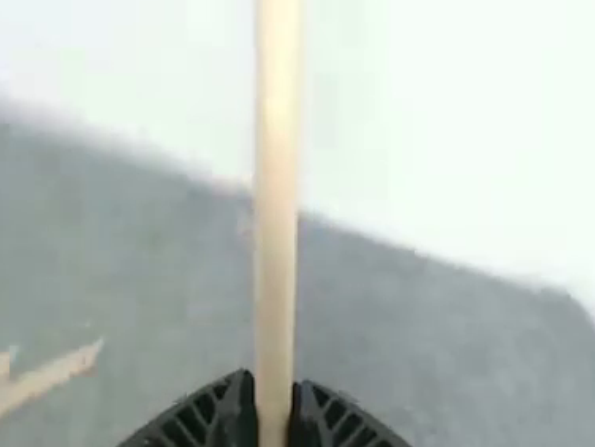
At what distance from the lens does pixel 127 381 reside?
0.391 m

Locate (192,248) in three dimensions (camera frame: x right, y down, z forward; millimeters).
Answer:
(-67, 16, 460)

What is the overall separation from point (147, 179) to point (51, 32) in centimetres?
10.4

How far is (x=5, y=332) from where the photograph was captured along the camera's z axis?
0.379 metres

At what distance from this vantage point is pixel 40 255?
1.357 feet

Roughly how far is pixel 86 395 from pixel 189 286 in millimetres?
95

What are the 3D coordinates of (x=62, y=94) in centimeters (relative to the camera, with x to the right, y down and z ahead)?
(-15.4, -8.4, 48.1)

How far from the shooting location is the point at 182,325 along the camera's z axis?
0.425 metres

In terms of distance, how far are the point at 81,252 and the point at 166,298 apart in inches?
2.22

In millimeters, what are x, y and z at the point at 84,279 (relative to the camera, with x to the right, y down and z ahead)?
(-123, 33, 416)

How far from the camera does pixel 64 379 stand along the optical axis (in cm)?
37.8

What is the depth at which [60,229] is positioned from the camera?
16.89 inches

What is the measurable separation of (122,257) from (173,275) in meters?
0.032

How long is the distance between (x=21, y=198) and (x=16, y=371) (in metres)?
0.110

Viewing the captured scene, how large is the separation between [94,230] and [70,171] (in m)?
0.045

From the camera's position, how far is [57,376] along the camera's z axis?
0.377m

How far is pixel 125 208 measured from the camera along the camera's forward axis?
0.456 m

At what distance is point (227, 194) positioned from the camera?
49.6 centimetres
